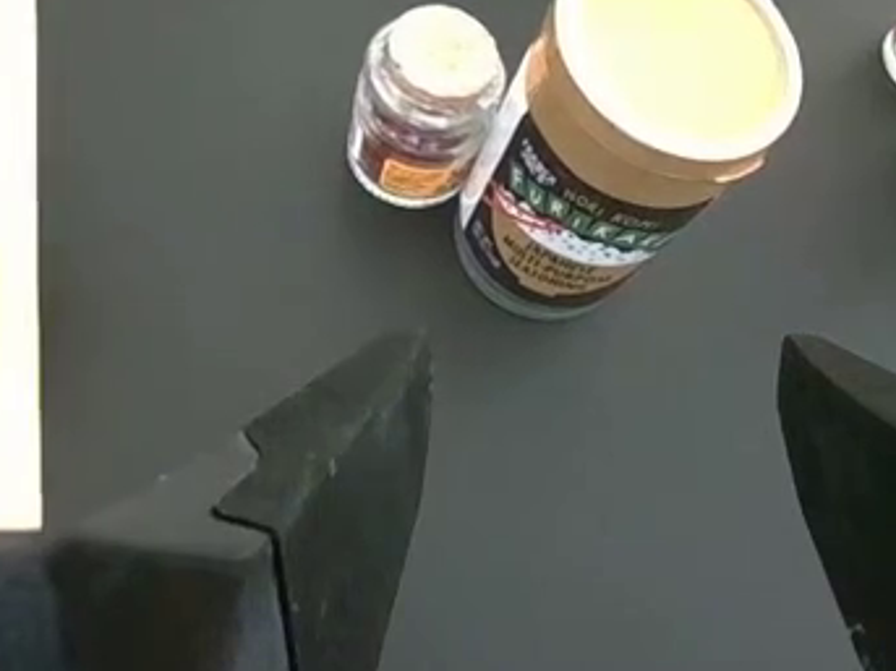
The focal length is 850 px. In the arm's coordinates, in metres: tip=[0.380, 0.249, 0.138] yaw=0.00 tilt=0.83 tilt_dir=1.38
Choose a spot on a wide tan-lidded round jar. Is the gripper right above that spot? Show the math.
Wide tan-lidded round jar: pixel (638, 121)
Going straight down, the gripper lands at: (462, 503)
Offset right in the picture ~ 0.019 m
Offset up in the picture ~ 0.062 m
Picture right, in the arm's axes = (cos(yaw), sin(yaw)) = (cos(0.00), sin(0.00)) = (1.000, 0.000)
Picture up, in the arm's axes = (-sin(yaw), cos(yaw)) = (0.000, 1.000)
Move = offset right * picture right + offset up * picture up = 0.019 * (1.000, 0.000) + 0.062 * (0.000, 1.000) = (0.019, 0.062) m
Goal = tip + move = (0.380, 0.249) + (0.019, 0.062) = (0.399, 0.311) m
Distance to move = sqrt(0.019**2 + 0.062**2) = 0.065 m
Lined up (within 0.02 m)? 0.065 >= 0.02, so no
